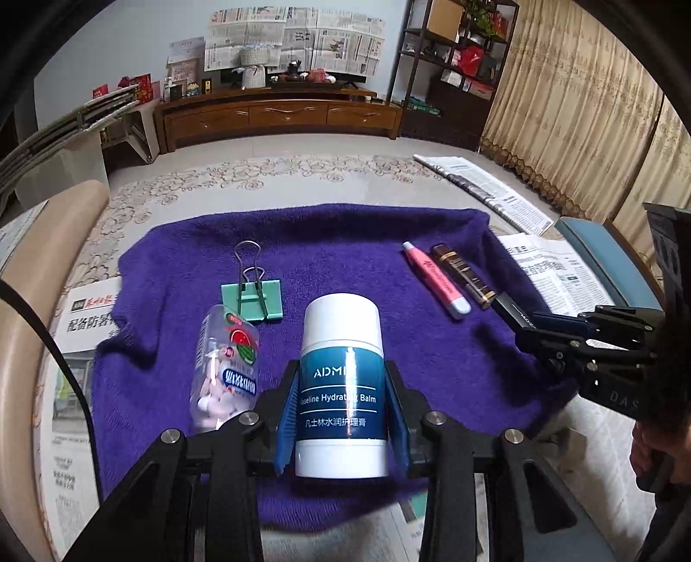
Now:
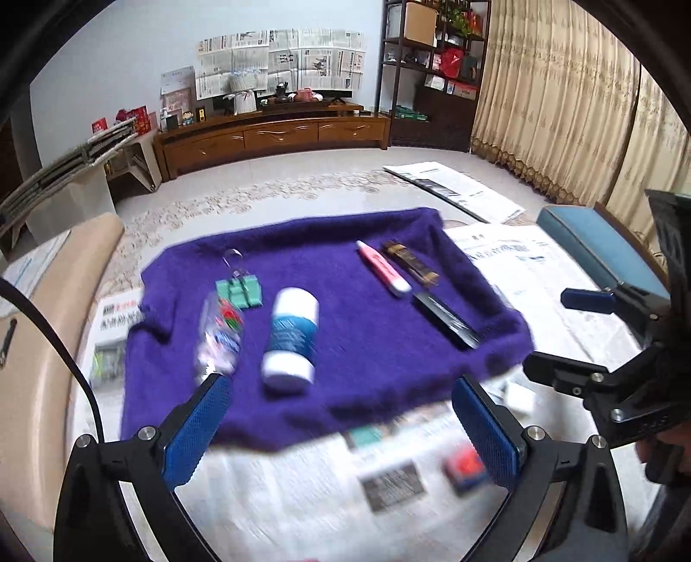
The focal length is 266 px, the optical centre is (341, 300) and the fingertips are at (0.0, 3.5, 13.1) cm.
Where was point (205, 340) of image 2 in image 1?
[207, 373]
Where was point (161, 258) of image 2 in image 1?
[147, 241]
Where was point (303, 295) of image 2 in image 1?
[362, 309]
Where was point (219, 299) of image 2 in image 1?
[226, 314]
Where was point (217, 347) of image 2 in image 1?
[224, 387]
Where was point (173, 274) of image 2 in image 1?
[161, 264]
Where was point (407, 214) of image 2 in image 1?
[458, 215]
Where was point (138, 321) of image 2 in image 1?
[111, 335]
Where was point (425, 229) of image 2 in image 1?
[478, 236]
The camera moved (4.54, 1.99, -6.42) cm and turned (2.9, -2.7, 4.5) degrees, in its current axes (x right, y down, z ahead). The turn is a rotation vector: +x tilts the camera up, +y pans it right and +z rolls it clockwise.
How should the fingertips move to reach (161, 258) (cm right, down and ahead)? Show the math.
In image 1: (147, 241)
Lens distortion: too large to triangulate
Depth: about 24.0 cm
Right of the camera: about -19.7 cm
Down from the camera: about -4.6 cm
Offset = (right, down, depth) - fingertips = (-19.7, -4.6, 24.0) - (0.0, 3.5, 13.1) = (-19.7, -8.1, 10.9) cm
Is that point where the fingertips would close? no
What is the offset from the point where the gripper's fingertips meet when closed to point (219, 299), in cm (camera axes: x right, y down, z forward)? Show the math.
In image 1: (226, 314)
Lens distortion: small
Corrected for the turn = (226, 314) rotated by (-2.9, 2.7, -4.5) degrees = (242, 336)
Shift in y = 336 - 299 = 37 px
Pixels from centre = 336 - 300 = 36 px
Depth = (focal length * move down - pixels from centre * move ahead) / shift = (266 * 1.99 - 36 * (-6.42)) / 37 = (529.34 - (-231.12)) / 37 = 760.46 / 37 = 20.6 cm
Right of the camera: about -10.2 cm
Down from the camera: about -0.1 cm
Offset = (right, down, depth) - fingertips = (-10.2, -0.1, 20.6) - (0.0, 3.5, 13.1) = (-10.2, -3.6, 7.5) cm
Is that point where the fingertips would close? no
